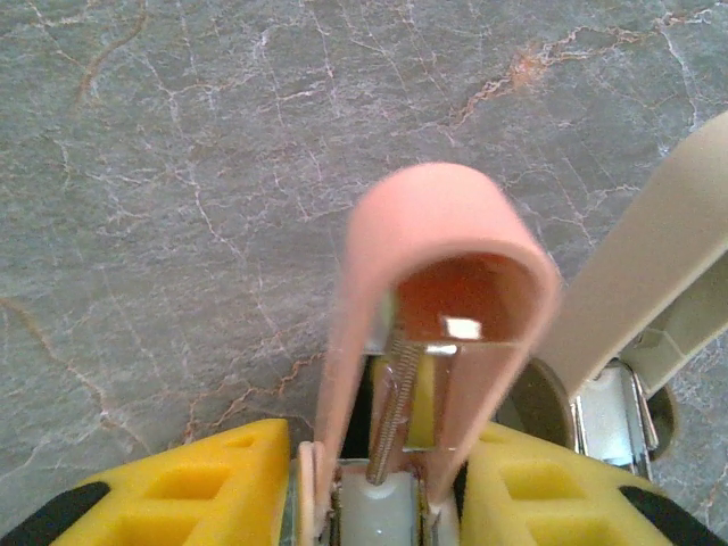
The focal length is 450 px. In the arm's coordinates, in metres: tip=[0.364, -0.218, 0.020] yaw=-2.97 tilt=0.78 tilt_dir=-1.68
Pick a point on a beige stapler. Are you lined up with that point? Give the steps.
Beige stapler: pixel (637, 284)
Spot straight below the gripper: (364, 439)
Gap right in the picture ≈ 0.033 m
Gap up in the picture ≈ 0.024 m
Picture right, in the arm's axes = (cos(yaw), sin(yaw)) = (cos(-2.97), sin(-2.97)) = (-0.985, -0.171)
Picture up, in the arm's axes = (-sin(yaw), cos(yaw)) = (0.171, -0.985)
Move = gap right * picture right + gap up * picture up = 0.033 * (-0.985, -0.171) + 0.024 * (0.171, -0.985) = (-0.028, -0.029) m
Goal = tip + move = (0.364, -0.218) + (-0.028, -0.029) = (0.336, -0.247) m
Distance to move = sqrt((-0.028)^2 + (-0.029)^2) = 0.040 m
Lined up (within 0.02 m)? 0.040 >= 0.02, so no
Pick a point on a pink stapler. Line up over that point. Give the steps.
Pink stapler: pixel (438, 228)
Spot straight below the gripper: (364, 439)
Gap right in the picture ≈ -0.007 m (as if seen from straight overhead; perspective puts the point's pixel right of the landing spot)
Gap up in the picture ≈ 0.023 m
Picture right, in the arm's axes = (cos(yaw), sin(yaw)) = (cos(-2.97), sin(-2.97)) = (-0.985, -0.171)
Picture up, in the arm's axes = (-sin(yaw), cos(yaw)) = (0.171, -0.985)
Move = gap right * picture right + gap up * picture up = -0.007 * (-0.985, -0.171) + 0.023 * (0.171, -0.985) = (0.011, -0.021) m
Goal = tip + move = (0.364, -0.218) + (0.011, -0.021) = (0.375, -0.239) m
Distance to move = sqrt(0.011^2 + (-0.021)^2) = 0.024 m
Already lined up (within 0.02 m)? 0.024 >= 0.02, so no
